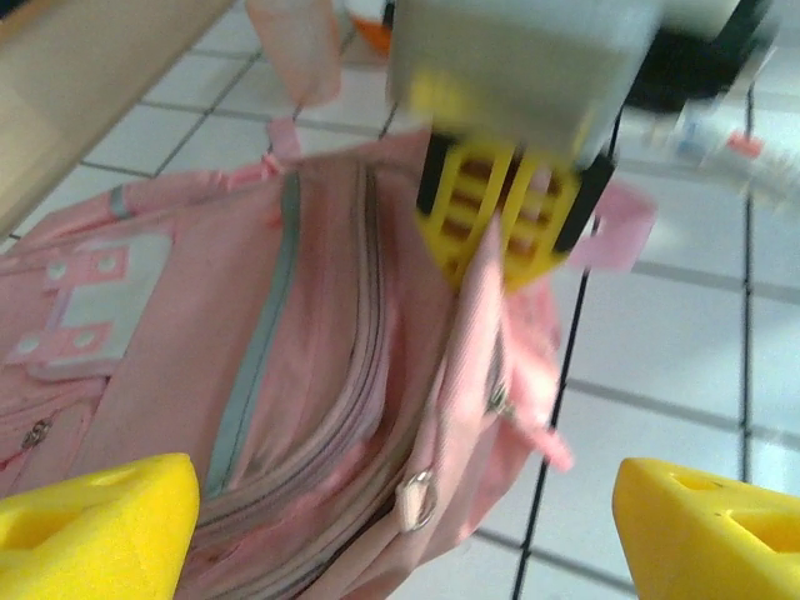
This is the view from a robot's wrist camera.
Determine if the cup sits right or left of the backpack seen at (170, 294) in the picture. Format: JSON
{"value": "right"}
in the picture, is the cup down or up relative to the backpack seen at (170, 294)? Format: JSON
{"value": "up"}
